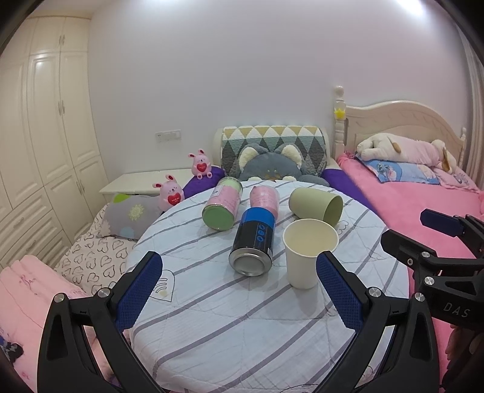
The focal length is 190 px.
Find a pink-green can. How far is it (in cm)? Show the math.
Position in the image: (222, 202)
Edge pixels: (208, 199), (238, 207)
Span in pixels = √((238 - 208)² + (207 - 199)²) = 31 px
Physical span ≈ 6.4 cm
Depth = focal length · physical span / span in pixels = 190 · 6.4 / 31 = 39.2 cm
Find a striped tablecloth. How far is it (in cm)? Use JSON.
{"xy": [227, 317], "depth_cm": 20.9}
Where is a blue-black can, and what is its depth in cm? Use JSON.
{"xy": [254, 242], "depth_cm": 25.8}
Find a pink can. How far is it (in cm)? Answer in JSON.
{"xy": [265, 199], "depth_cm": 37.4}
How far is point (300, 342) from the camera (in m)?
0.165
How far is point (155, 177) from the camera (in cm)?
141.9
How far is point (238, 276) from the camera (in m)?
0.273
